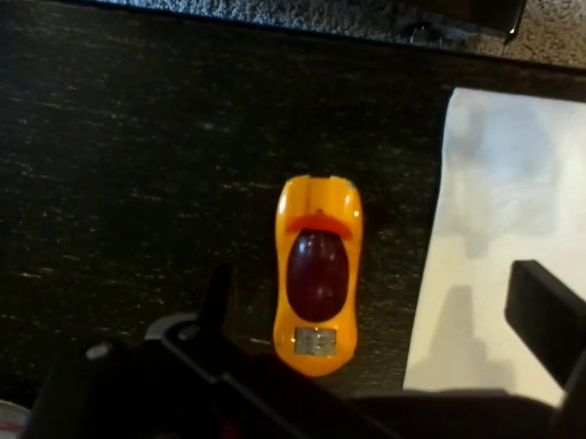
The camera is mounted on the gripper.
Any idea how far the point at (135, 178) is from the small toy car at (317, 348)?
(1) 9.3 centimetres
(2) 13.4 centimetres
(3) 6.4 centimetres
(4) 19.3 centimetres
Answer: (1)
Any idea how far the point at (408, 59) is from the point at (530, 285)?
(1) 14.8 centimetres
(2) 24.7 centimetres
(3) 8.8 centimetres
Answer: (3)
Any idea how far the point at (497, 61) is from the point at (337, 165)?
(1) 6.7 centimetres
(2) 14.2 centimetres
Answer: (1)
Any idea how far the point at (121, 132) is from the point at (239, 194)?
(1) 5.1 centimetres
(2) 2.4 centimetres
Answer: (1)
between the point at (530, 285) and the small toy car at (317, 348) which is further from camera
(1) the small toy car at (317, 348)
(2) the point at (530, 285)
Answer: (1)
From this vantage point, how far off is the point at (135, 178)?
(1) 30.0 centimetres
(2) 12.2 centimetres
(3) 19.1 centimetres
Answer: (3)
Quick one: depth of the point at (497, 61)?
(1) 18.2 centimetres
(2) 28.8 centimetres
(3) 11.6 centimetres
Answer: (1)
